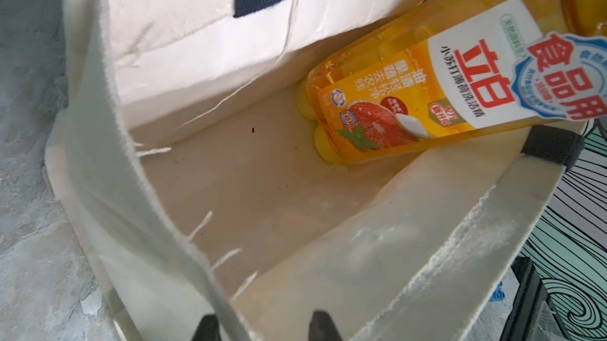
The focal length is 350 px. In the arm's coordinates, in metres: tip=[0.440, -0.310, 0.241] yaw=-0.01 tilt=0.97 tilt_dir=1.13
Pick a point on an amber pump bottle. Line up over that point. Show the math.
Amber pump bottle: at (444, 65)
Going straight down, the gripper lands at: (114, 293)
Offset right in the image ≈ 0.144 m
Offset up in the image ≈ 0.126 m
Image right, in the arm's axes = (cos(yaw), sin(yaw)) = (cos(-0.01), sin(-0.01)) = (1.000, -0.010)
Image up, in the arm's axes = (-sin(yaw), cos(yaw)) = (0.010, 1.000)
Move = offset right × image right + offset up × image up = 0.144 × (1.000, -0.010) + 0.126 × (0.010, 1.000) = (0.145, 0.125) m
Target = tip + move = (0.440, -0.310) + (0.145, 0.125) = (0.585, -0.185) m
Length of the move = √(0.145² + 0.125²) = 0.191 m
Lined up already (within 0.02 m)? 0.191 ≥ 0.02, so no
